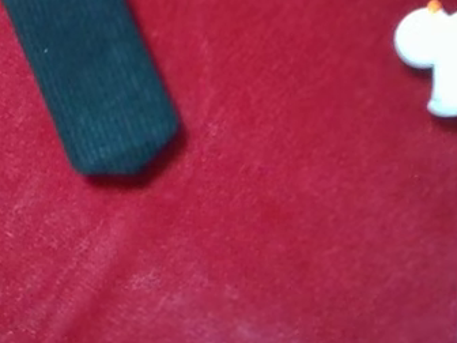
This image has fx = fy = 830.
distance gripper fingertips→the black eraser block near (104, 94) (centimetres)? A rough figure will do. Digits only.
27
